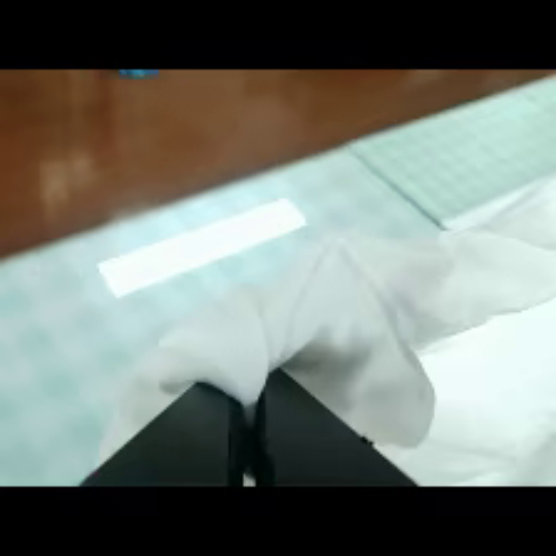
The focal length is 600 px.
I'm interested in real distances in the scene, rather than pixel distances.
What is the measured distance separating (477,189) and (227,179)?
0.495 meters

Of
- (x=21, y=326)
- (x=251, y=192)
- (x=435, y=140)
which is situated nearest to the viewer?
(x=21, y=326)

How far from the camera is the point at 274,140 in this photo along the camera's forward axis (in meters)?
1.166

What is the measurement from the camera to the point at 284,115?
1.230 meters

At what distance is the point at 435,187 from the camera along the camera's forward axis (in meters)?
1.152

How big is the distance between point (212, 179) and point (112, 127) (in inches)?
8.88

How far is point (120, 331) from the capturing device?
82.1cm

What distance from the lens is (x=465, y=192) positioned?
115.6 cm

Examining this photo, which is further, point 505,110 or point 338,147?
point 505,110

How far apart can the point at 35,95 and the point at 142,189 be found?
335 mm

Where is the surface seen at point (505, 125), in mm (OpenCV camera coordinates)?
(556, -367, 1346)

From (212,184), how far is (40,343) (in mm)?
422

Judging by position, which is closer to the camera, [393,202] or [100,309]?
[100,309]

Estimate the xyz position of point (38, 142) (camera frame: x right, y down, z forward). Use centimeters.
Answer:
(-39.0, -25.7, 105.4)

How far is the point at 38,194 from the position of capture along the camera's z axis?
0.969 meters

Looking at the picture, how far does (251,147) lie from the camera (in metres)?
1.140

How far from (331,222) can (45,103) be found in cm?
59.1

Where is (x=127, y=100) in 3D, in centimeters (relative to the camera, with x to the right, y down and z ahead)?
(-26.0, -37.2, 118.3)

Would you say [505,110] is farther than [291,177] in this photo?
Yes

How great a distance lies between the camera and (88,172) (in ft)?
3.358

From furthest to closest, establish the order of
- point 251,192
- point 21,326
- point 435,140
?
point 435,140
point 251,192
point 21,326

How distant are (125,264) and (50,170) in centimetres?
24.8

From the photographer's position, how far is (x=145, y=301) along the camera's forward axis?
863mm
